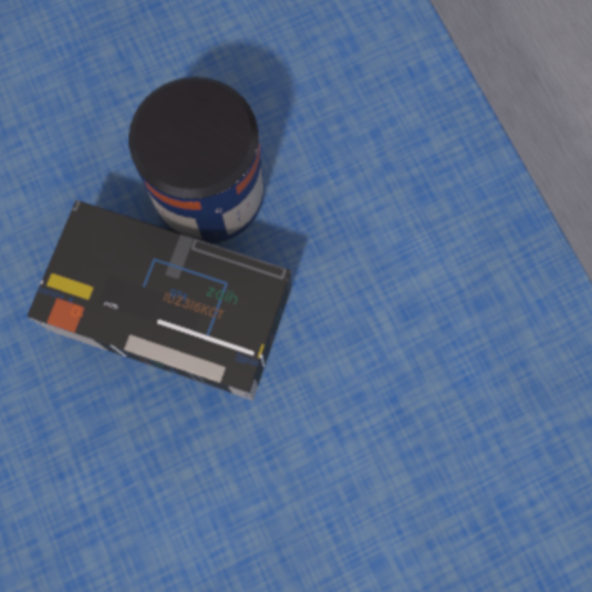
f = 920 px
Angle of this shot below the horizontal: 79°
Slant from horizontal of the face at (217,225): 90°
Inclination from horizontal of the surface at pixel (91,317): 0°
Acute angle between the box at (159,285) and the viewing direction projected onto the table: 72°
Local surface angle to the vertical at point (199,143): 90°
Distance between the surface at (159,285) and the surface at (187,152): 0.09 m
